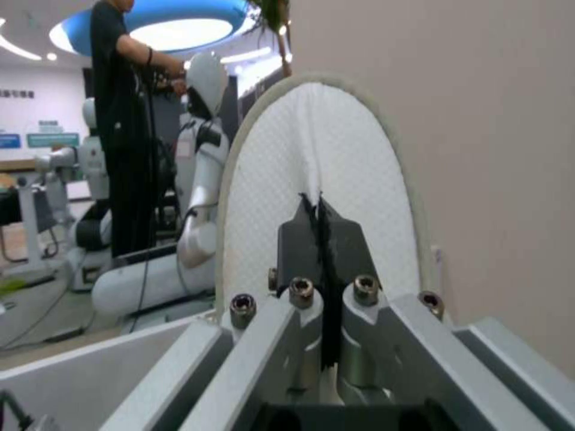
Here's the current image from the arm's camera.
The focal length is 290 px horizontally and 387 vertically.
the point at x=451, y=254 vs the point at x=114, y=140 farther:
the point at x=114, y=140
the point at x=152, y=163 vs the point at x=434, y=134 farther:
the point at x=152, y=163
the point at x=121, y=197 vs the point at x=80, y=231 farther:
the point at x=80, y=231
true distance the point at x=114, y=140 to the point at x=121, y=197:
0.23 m
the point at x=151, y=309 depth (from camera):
1.22 m
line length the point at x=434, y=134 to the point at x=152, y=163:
1.43 m
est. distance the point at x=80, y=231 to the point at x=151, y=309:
0.99 m
